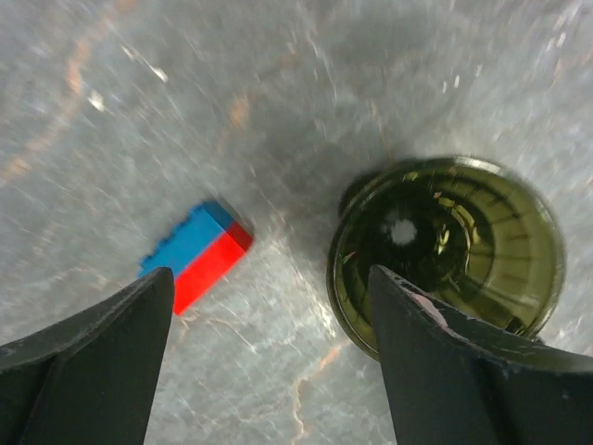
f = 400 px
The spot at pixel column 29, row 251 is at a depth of 0.282 m.
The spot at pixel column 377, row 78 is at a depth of 0.249 m.
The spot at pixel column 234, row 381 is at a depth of 0.295 m.
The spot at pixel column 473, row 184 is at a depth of 0.191 m.
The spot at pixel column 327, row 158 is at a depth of 0.260 m.
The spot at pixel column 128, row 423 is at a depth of 0.098 m.
